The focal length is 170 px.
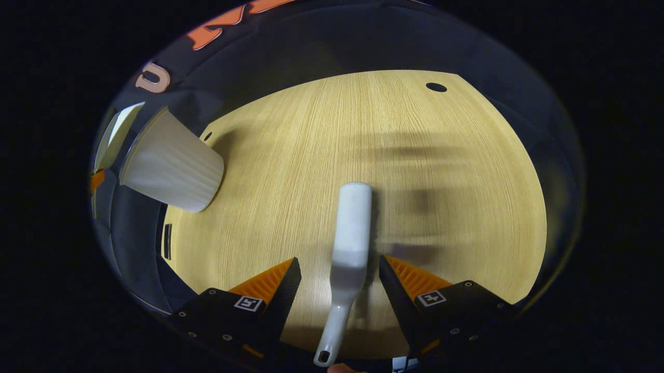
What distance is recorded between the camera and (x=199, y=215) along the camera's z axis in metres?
0.317

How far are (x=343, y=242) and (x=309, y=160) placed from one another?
0.177 m

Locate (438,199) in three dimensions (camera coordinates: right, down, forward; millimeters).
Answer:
(142, 13, 194)

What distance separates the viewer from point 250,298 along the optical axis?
69 millimetres

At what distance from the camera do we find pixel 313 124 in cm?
32.5

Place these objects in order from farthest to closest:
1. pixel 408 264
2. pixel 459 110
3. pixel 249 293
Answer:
pixel 459 110, pixel 408 264, pixel 249 293

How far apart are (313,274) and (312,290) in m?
0.028

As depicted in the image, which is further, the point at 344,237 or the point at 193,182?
the point at 193,182

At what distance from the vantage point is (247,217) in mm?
268

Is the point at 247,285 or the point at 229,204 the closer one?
the point at 247,285

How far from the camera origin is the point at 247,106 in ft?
1.640

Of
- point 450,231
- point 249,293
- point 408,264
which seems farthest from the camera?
point 450,231

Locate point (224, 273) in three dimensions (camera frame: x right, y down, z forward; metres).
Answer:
(-0.207, 0.180, 0.231)

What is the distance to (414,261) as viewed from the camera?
17.0cm

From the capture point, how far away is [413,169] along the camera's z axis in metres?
0.222

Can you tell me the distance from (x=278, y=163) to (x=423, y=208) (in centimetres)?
26.2

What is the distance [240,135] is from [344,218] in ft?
1.380

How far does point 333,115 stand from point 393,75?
0.260 meters

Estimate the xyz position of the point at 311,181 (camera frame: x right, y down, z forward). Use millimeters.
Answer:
(-34, -16, 262)

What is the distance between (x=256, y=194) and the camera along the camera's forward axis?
0.285m

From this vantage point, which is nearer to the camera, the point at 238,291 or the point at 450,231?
the point at 238,291

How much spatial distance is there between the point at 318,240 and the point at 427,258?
0.482ft

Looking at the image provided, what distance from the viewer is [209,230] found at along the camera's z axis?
0.285 m
